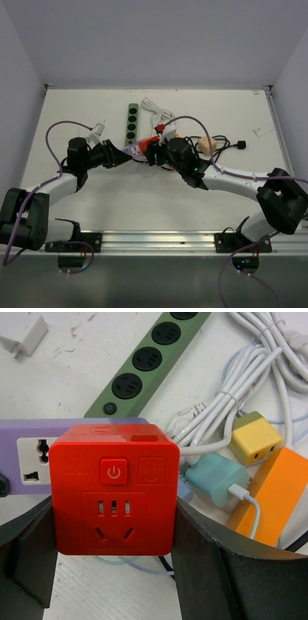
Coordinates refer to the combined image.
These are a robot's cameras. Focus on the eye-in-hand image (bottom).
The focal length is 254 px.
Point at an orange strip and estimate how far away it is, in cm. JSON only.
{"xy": [275, 495], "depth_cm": 21.3}
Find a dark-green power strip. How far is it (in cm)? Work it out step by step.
Pixel: (153, 360)
Edges: (132, 353), (165, 377)
Span in pixels = √((165 − 132)² + (377 − 353)²) = 41 px
True span ≈ 5.1 cm
Depth = focal length × true span / span in pixels = 254 × 5.1 / 41 = 31.6 cm
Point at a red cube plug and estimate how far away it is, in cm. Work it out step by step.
Pixel: (113, 498)
Edges: (51, 489), (177, 489)
Span in pixels = 177 − 51 = 126 px
True span ≈ 5.7 cm
Depth = focal length × true span / span in pixels = 254 × 5.7 / 126 = 11.5 cm
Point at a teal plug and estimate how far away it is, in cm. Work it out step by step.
Pixel: (217, 479)
Edges: (204, 493), (231, 461)
Span in pixels = √((231 − 204)² + (493 − 461)²) = 42 px
True span ≈ 4.1 cm
Depth = focal length × true span / span in pixels = 254 × 4.1 / 42 = 24.8 cm
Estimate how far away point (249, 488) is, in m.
0.25
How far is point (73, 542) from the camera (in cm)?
12.1
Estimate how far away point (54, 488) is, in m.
0.11
